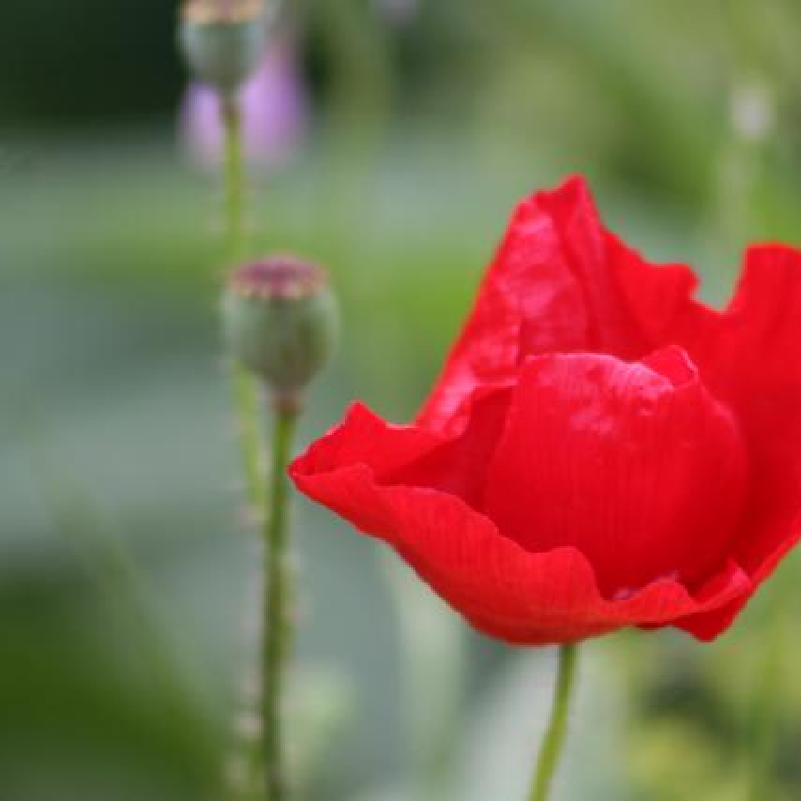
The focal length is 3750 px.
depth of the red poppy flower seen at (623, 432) Depth: 395 millimeters.
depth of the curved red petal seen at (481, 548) Depth: 374 millimeters.
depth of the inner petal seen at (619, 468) Depth: 394 millimeters.
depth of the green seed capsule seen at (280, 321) Depth: 416 millimeters.
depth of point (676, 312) Depth: 417 millimeters.
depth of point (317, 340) Depth: 421 millimeters.
